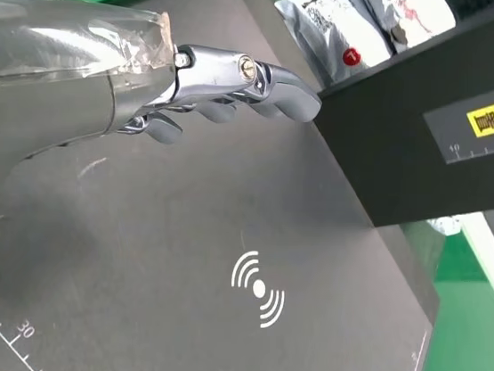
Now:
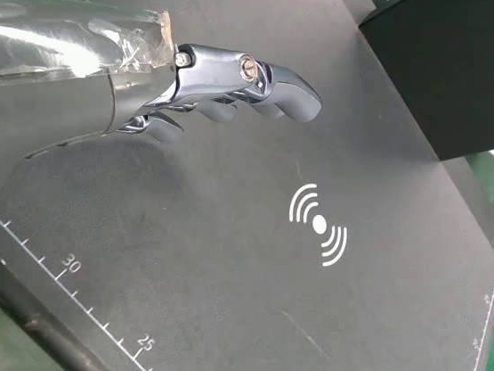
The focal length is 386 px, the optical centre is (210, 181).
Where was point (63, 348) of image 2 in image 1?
out of view
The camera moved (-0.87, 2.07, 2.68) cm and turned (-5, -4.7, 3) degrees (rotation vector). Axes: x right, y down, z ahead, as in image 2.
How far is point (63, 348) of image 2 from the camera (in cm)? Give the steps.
Match in image 1: out of view, so can't triangulate
Depth by eye ≈ 14.5 cm
